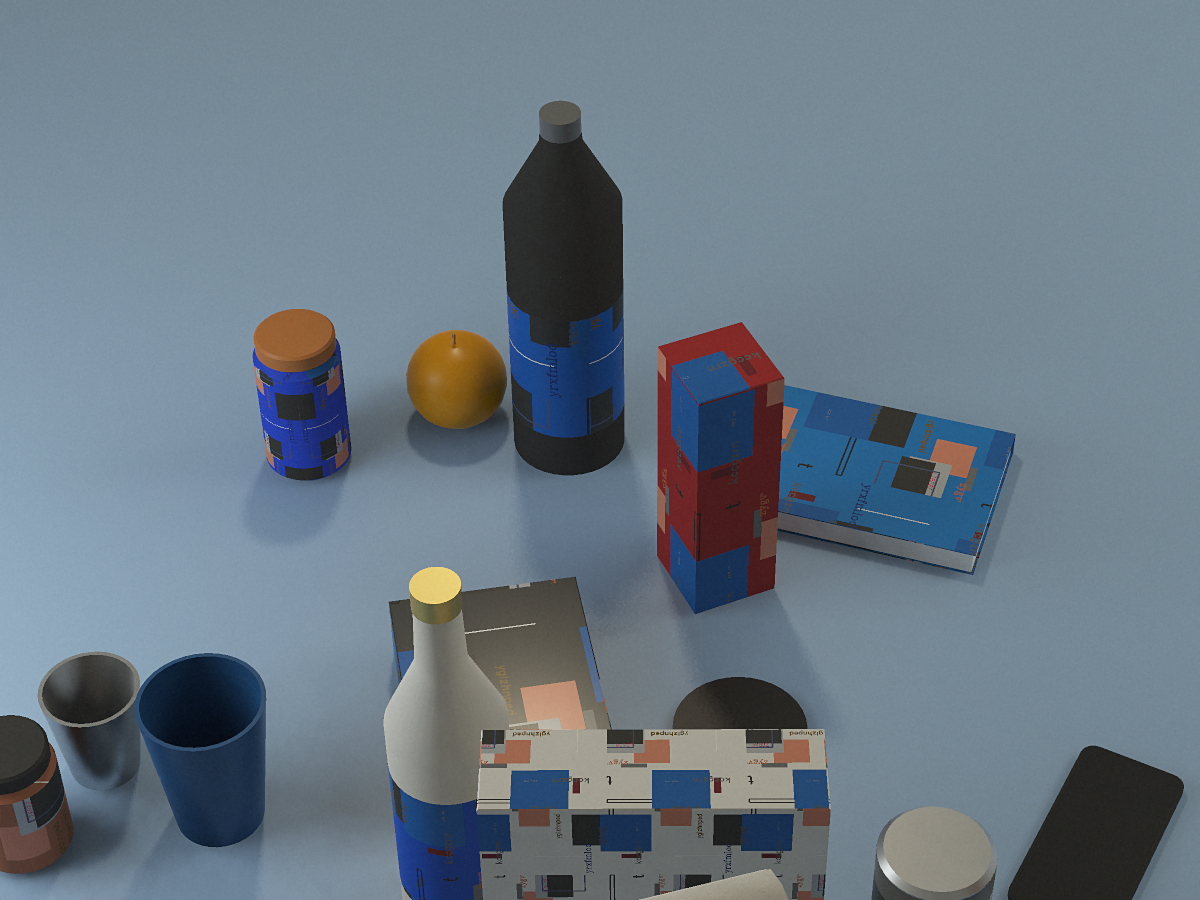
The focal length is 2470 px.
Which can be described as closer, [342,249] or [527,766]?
[527,766]

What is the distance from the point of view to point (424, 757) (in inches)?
57.94

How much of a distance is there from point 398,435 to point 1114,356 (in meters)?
0.590

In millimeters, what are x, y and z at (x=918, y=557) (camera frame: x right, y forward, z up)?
(239, 1853, -81)

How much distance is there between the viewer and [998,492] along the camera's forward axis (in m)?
1.909

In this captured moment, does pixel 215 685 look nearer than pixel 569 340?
Yes

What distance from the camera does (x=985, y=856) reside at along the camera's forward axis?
151.2 centimetres

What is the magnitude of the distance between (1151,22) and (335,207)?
0.821m

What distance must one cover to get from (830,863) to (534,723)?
219 millimetres

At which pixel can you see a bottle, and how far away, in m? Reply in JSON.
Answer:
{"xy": [565, 301], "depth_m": 1.814}

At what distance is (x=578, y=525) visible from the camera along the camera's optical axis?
188.9 centimetres

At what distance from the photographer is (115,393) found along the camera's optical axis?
2.011 meters

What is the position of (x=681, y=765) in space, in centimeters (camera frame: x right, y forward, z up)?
(4.3, 131.7, -16.8)

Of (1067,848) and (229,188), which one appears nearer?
(1067,848)

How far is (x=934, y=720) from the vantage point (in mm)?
1739

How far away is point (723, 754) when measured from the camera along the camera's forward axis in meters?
1.322

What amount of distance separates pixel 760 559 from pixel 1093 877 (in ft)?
1.122

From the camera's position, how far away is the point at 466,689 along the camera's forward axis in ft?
4.796
